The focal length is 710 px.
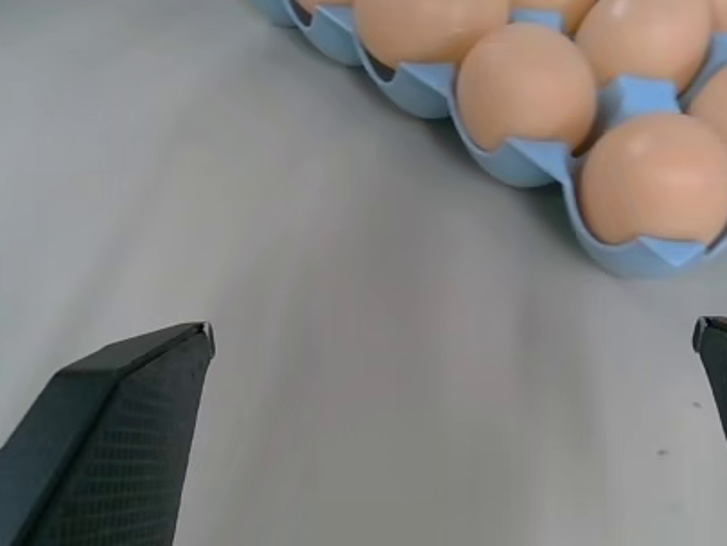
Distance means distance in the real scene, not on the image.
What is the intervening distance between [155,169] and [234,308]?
7.1cm

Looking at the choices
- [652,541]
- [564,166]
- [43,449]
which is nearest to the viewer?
[43,449]

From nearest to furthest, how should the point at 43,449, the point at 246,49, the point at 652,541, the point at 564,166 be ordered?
the point at 43,449
the point at 652,541
the point at 564,166
the point at 246,49

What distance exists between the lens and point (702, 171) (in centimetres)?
18.0

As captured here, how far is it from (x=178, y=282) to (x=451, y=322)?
78 mm

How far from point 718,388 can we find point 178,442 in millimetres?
73

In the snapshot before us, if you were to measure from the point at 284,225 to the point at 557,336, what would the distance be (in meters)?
0.090

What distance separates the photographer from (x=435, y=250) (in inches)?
8.42

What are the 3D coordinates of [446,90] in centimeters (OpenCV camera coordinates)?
(2.6, -5.7, 22.3)

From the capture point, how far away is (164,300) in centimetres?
20.3

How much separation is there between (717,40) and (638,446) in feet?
0.493

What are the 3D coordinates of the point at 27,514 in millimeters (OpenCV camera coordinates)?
(-28, 20, 60)

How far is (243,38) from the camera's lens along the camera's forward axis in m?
0.306

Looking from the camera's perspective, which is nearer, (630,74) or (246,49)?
(630,74)

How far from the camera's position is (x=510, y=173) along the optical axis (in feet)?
0.714

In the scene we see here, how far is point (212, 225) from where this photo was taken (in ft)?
0.734

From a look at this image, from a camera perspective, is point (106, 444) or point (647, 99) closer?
point (106, 444)

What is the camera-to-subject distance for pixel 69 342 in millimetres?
194

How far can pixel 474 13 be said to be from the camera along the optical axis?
226 mm

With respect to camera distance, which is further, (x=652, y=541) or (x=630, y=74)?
(x=630, y=74)

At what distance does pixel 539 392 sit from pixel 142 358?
118 millimetres

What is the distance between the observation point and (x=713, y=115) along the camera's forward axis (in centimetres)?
21.2

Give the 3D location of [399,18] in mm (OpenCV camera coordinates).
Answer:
(12, -81, 228)
